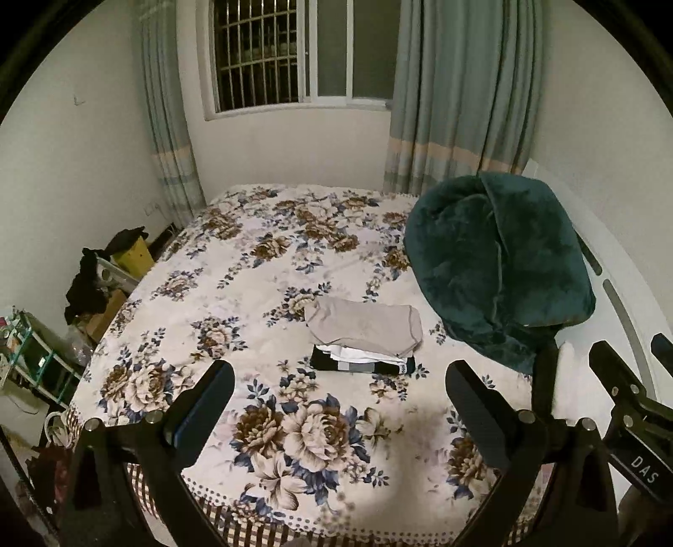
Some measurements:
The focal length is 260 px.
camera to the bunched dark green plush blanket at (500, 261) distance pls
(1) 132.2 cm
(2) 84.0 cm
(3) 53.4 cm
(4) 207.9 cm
(2)
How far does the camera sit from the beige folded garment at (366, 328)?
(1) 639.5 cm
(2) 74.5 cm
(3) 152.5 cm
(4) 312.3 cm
(2)
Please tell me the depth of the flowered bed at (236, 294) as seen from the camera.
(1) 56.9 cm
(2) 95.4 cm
(2)
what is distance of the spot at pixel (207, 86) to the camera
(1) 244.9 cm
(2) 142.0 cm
(2)
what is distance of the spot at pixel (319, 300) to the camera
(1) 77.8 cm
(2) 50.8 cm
(1)
